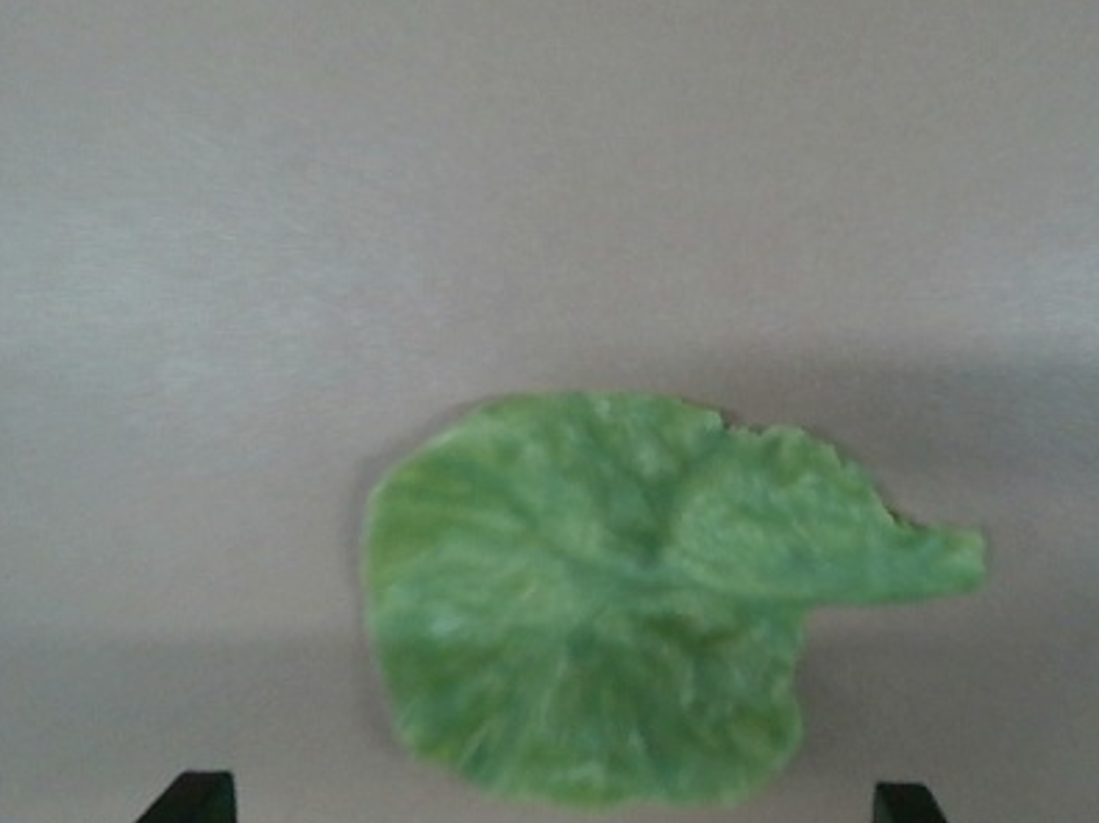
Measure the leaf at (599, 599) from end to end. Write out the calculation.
True size: about 13.8 cm
Opposite edges: (368, 599), (916, 599)
Size in pixels = 916 - 368 = 548 px
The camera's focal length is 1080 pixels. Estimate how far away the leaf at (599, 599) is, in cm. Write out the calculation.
Distance = focal length * true size / size in pixels = 1080 * 13.8 / 548 = 27.2 cm
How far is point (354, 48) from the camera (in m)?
0.263
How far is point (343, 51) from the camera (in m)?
0.263
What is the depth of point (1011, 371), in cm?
27.4
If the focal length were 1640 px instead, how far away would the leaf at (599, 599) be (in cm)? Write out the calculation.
Distance = focal length * true size / size in pixels = 1640 * 13.8 / 548 = 41.3 cm
